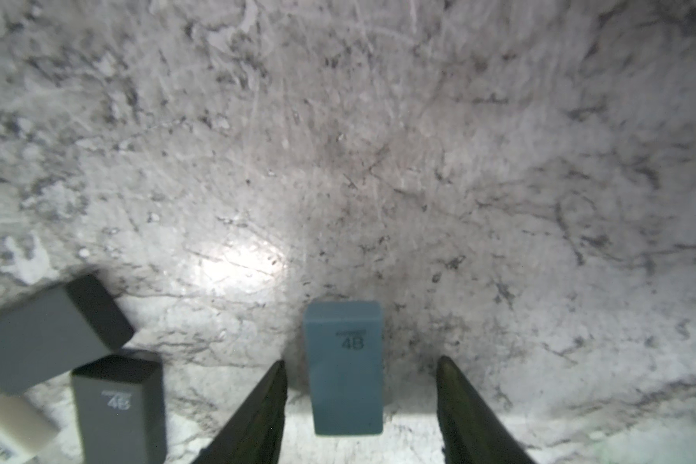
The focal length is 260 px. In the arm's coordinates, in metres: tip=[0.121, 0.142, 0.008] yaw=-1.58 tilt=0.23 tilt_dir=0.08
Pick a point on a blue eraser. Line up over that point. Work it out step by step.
Blue eraser: at (344, 368)
Going straight down, the gripper lands at: (364, 376)
Gap right in the picture ≈ -0.006 m
Gap up in the picture ≈ 0.010 m
Picture right, in the arm's axes = (cos(yaw), sin(yaw)) = (cos(-1.58), sin(-1.58)) = (-0.009, -1.000)
Picture up, in the arm's axes = (-sin(yaw), cos(yaw)) = (1.000, -0.009)
Move = gap right · picture right + gap up · picture up = -0.006 · (-0.009, -1.000) + 0.010 · (1.000, -0.009) = (0.010, 0.006) m
New position = tip + move = (0.121, 0.142) + (0.010, 0.006) = (0.131, 0.148) m
Distance to move = √(0.010² + 0.006²) = 0.012 m
Lined up before moving (within 0.02 m)? 0.012 < 0.02, so yes
